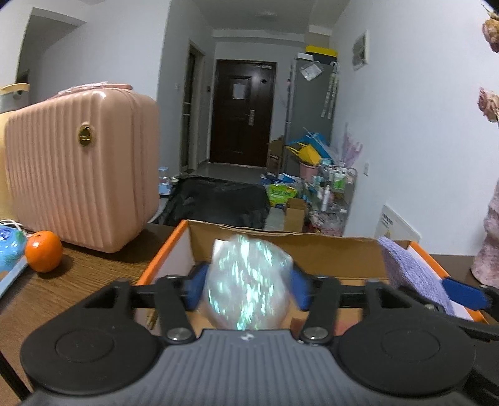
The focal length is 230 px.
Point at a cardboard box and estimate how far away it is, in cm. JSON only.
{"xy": [295, 206], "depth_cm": 206.0}
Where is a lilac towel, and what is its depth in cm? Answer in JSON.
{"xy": [404, 271], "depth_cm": 13.6}
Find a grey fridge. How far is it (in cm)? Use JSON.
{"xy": [311, 107], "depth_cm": 255.2}
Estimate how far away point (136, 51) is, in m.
2.00
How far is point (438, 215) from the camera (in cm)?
73.2
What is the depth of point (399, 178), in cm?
109.0
